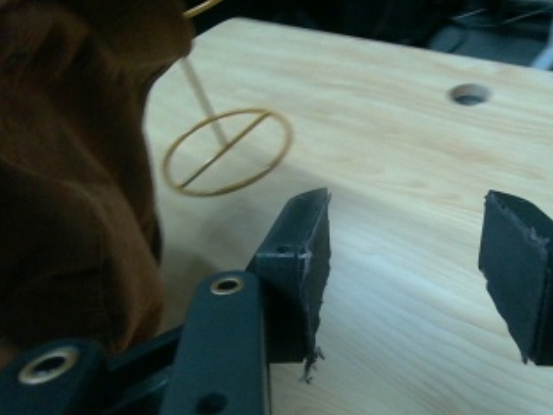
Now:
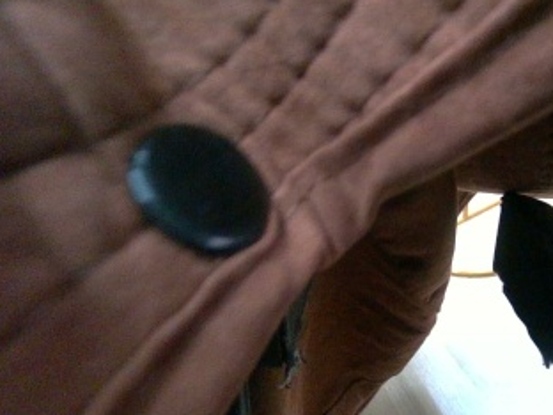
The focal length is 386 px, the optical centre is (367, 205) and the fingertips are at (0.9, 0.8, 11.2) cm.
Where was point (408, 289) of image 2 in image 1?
out of view
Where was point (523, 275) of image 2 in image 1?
[80, 123]
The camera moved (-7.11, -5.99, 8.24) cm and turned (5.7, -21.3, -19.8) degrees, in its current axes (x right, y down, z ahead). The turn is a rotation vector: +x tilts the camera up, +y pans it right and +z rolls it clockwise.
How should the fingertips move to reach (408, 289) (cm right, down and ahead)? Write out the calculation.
Same point in image 1: out of view, so can't triangulate
Depth by eye ≈ 9.7 cm
Right of the camera = (x - centre x) × depth / focal length = (408 - 367) × 9.7 / 386 = 1.0 cm
Down from the camera = (y - centre y) × depth / focal length = (289 - 205) × 9.7 / 386 = 2.1 cm
From the fingertips = (right, down, depth) - fingertips = (1.0, 2.1, 9.7) - (0.9, 0.8, 11.2) = (0.1, 1.3, -1.5) cm
Is that point where the fingertips would close? yes
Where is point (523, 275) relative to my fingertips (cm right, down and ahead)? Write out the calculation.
Same point in image 1: (80, 123)
Lens distortion: small
Corrected for the turn = (80, 123) rotated by (-5.7, 21.3, 19.8) degrees = (291, 118)
Disparity in x = 291 - 523 = -232 px
Pixels from centre = 291 - 367 = -76 px
Depth = (focal length × move right - pixels from centre × move ahead) / disparity = (386 × (-7.11) - (-76) × 8.24) / (-232) = (-2744.46 - (-626.24)) / (-232) = -2118.22 / (-232) = 9.1 cm
Right of the camera = (x - centre x) × depth / focal length = (523 - 367) × 9.1 / 386 = 3.7 cm
Down from the camera = (y - centre y) × depth / focal length = (275 - 205) × 9.1 / 386 = 1.7 cm
From the fingertips = (right, down, depth) - fingertips = (3.7, 1.7, 9.1) - (0.9, 0.8, 11.2) = (2.8, 0.9, -2.1) cm
Is that point where the fingertips would close? maybe
